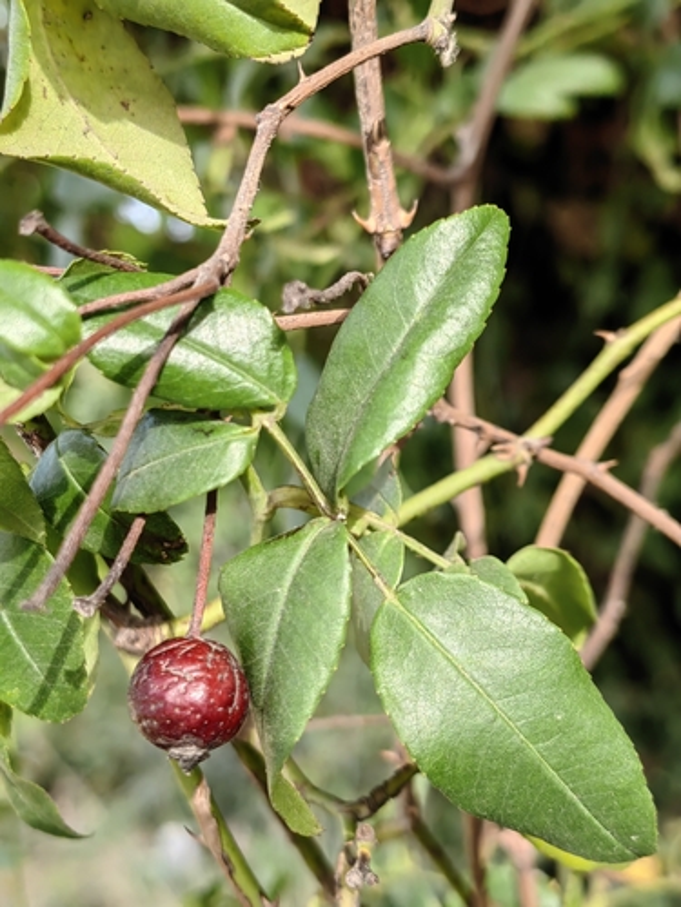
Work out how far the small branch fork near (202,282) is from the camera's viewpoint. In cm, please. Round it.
Close to 14 cm.
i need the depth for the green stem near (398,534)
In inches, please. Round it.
I'd say 6 in.
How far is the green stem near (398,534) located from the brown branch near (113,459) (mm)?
Around 38 mm, point to point.
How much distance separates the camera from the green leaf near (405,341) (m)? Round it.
Roughly 0.15 m.
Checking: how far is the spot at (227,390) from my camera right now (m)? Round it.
Maybe 0.15 m.
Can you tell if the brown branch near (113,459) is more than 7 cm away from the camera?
yes
